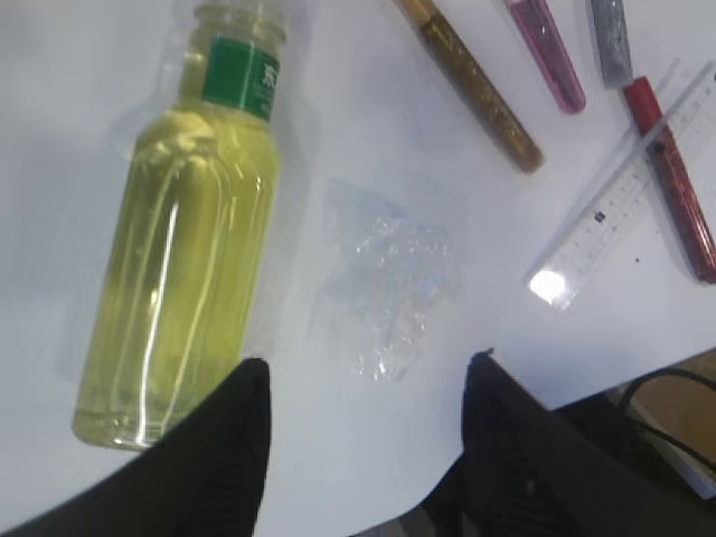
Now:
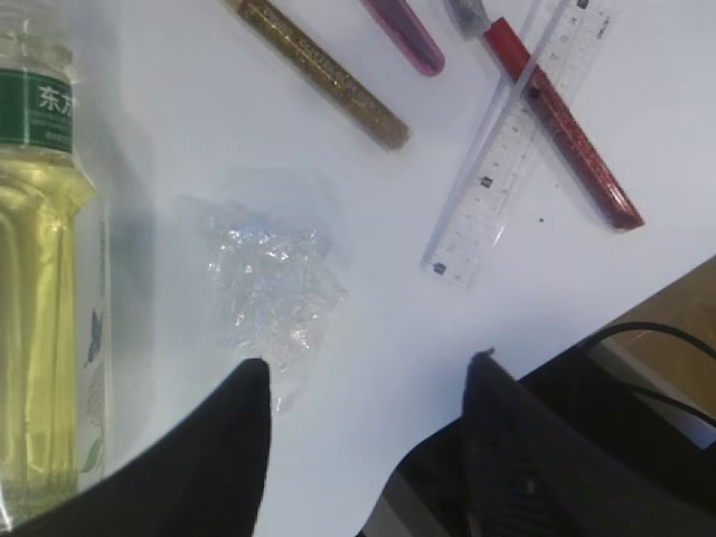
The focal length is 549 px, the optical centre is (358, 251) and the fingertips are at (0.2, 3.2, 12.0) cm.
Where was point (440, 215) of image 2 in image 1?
[551, 238]
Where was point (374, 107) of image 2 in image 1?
[519, 133]
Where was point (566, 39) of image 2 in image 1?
[698, 106]
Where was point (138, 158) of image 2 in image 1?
[306, 139]
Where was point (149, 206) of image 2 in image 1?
[306, 183]
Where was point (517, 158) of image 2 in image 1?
[630, 201]
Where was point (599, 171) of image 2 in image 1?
[699, 228]
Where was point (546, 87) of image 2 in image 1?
[670, 146]
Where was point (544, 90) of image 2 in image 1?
[668, 147]
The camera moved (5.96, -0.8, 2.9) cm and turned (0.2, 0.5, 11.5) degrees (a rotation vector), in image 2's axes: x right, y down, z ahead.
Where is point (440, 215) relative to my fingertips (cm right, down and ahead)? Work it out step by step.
Same point in image 1: (551, 238)
Lens distortion: small
Corrected for the turn = (551, 238) rotated by (-0.2, -0.5, -11.5) degrees = (539, 202)
Parallax in x = 539 − 440 = 99 px
Pixels from centre = 539 − 358 = 181 px
Depth = (focal length × move right − pixels from centre × move ahead) ÷ parallax = (549 × 5.96 − 181 × 2.9) ÷ 99 = (3272.04 − 524.9) ÷ 99 = 2747.14 ÷ 99 = 27.7 cm
Right of the camera = (x − centre x) × depth ÷ focal length = (440 − 358) × 27.7 ÷ 549 = 4.1 cm
Down from the camera = (y − centre y) × depth ÷ focal length = (215 − 251) × 27.7 ÷ 549 = -1.8 cm
From the fingertips = (right, down, depth) − fingertips = (4.1, -1.8, 27.7) − (0.2, 3.2, 12.0) = (3.9, -5.0, 15.7) cm
Between the fingers? no
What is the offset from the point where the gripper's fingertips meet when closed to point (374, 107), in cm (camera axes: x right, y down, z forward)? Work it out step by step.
Same point in image 1: (519, 133)
Lens distortion: small
Corrected for the turn = (519, 133) rotated by (-0.2, -0.5, -11.5) degrees = (487, 106)
Parallax in x = 487 − 374 = 113 px
Pixels from centre = 487 − 358 = 129 px
Depth = (focal length × move right − pixels from centre × move ahead) ÷ parallax = (549 × 5.96 − 129 × 2.9) ÷ 113 = (3272.04 − 374.1) ÷ 113 = 2897.94 ÷ 113 = 25.6 cm
Right of the camera = (x − centre x) × depth ÷ focal length = (374 − 358) × 25.6 ÷ 549 = 0.7 cm
Down from the camera = (y − centre y) × depth ÷ focal length = (107 − 251) × 25.6 ÷ 549 = -6.7 cm
From the fingertips = (right, down, depth) − fingertips = (0.7, -6.7, 25.6) − (0.2, 3.2, 12.0) = (0.5, -9.9, 13.6) cm
Between the fingers? no
